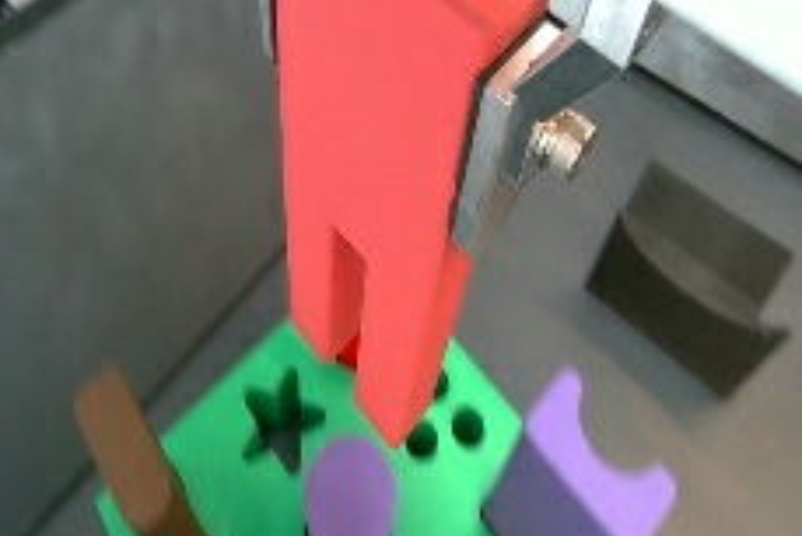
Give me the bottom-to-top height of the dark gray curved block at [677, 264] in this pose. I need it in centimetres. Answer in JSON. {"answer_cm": 6.3}
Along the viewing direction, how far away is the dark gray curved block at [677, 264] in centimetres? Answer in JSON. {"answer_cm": 46.4}
